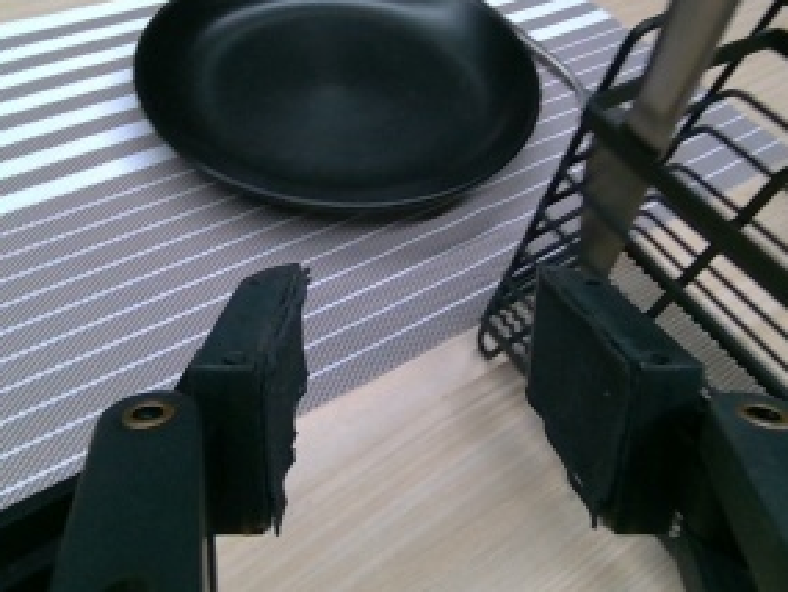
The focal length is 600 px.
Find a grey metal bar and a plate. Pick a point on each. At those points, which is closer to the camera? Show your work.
Grey metal bar: pixel (670, 78), depth ≈ 11.9 cm
Plate: pixel (338, 78), depth ≈ 33.4 cm
Comparison: 11.9 < 33.4
Closer: grey metal bar
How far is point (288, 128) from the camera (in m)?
0.309
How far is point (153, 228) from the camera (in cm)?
27.4
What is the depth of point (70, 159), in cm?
29.4
